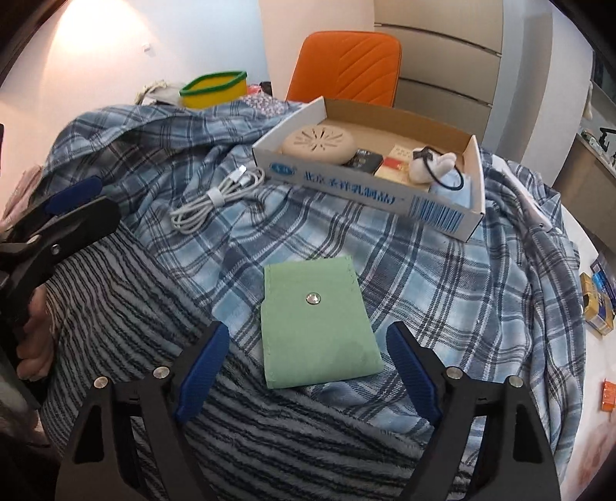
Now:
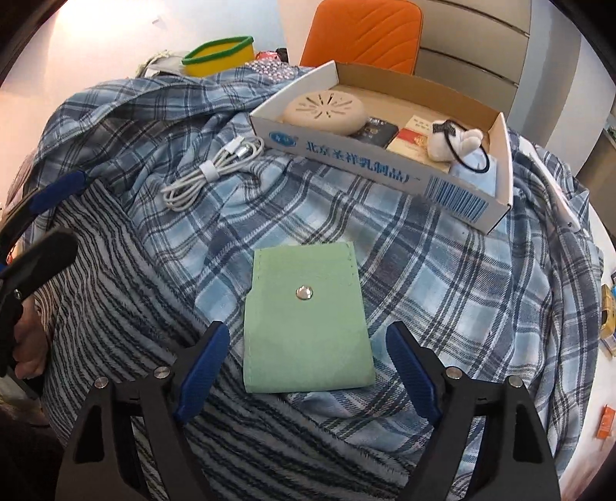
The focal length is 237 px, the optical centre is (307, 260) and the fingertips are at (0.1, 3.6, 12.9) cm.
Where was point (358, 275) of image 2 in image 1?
[358, 283]
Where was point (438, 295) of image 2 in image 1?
[428, 294]
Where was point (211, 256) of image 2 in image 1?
[225, 271]
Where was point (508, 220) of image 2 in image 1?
[484, 229]
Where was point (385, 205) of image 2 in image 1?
[376, 224]
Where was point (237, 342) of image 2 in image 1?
[253, 348]
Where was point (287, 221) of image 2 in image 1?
[291, 240]
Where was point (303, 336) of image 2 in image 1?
[316, 335]
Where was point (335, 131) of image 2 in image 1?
[329, 162]
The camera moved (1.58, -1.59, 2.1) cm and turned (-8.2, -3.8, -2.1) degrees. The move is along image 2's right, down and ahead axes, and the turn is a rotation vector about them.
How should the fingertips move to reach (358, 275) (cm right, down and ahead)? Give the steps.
Same point in image 1: (358, 283)
Lens distortion: small
With the camera's turn undone = (358, 283) rotated by (8.2, 3.8, 2.1) degrees = (374, 251)
Shift in y = 251 − 275 = -24 px
Pixels from centre = 251 − 260 = -9 px
Depth = (focal length × move down − pixels from centre × move ahead) ÷ shift = (237 × (-1.59) − (-9) × 2.1) ÷ (-24) = (-376.83 − (-18.9)) ÷ (-24) = -357.93 ÷ (-24) = 14.9 cm
Right of the camera = (x − centre x) × depth ÷ focal length = (358 − 307) × 14.9 ÷ 237 = 3.2 cm
Down from the camera = (y − centre y) × depth ÷ focal length = (275 − 260) × 14.9 ÷ 237 = 0.9 cm
Offset = (right, down, depth) − fingertips = (3.2, 0.9, 14.9) − (0.1, 3.6, 12.9) = (3.1, -2.7, 2.0) cm
Between the fingers? no
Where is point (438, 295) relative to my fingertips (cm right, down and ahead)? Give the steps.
Same point in image 1: (428, 294)
Lens distortion: noticeable, but triangulation still works here
With the camera's turn undone = (428, 294) rotated by (8.2, 3.8, 2.1) degrees = (446, 265)
Shift in y = 265 − 295 = -30 px
Pixels from centre = 265 − 260 = 5 px
Depth = (focal length × move down − pixels from centre × move ahead) ÷ shift = (237 × (-1.59) − 5 × 2.1) ÷ (-30) = (-376.83 − 10.5) ÷ (-30) = -387.33 ÷ (-30) = 12.9 cm
Right of the camera ≈ 8.1 cm
Down from the camera ≈ 2.2 cm
Offset = (right, down, depth) − fingertips = (8.1, 2.2, 12.9) − (0.1, 3.6, 12.9) = (8.0, -1.4, 0.0) cm
Between the fingers? no
